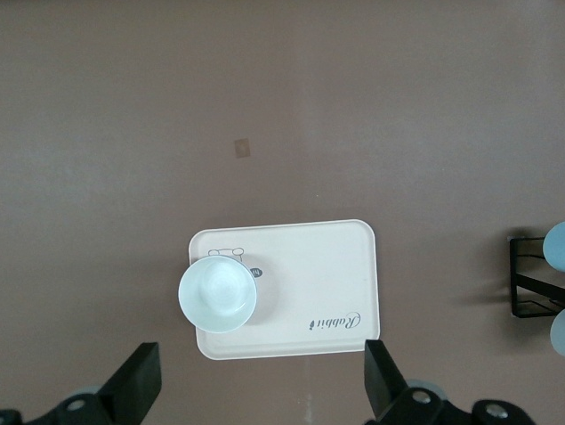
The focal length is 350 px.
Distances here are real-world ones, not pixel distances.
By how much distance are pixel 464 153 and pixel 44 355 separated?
79.2cm

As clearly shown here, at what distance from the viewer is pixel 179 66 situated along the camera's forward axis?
56.7 cm

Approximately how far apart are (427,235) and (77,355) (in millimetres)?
631

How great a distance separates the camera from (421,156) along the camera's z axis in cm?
56.1

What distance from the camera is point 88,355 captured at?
0.593m

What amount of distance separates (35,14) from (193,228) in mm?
435

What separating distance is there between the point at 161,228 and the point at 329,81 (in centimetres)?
36.9

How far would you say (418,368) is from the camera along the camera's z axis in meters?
0.575

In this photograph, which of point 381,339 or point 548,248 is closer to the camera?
point 548,248

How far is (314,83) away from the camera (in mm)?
562

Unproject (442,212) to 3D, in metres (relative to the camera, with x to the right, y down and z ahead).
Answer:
(0.264, 0.000, 0.564)

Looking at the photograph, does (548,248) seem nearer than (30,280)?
Yes

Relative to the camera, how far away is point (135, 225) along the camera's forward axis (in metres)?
0.581

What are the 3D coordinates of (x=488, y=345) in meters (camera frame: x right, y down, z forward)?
(0.348, 0.223, 0.570)

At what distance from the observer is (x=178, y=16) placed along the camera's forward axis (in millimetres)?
564

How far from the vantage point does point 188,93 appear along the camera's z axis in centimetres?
56.9

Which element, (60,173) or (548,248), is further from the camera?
(60,173)

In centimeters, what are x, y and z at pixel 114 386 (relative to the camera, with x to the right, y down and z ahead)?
(-5.7, 5.8, 11.5)

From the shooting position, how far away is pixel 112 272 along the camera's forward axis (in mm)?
586

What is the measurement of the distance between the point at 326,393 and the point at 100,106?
24.21 inches

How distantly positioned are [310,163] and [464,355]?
16.33 inches
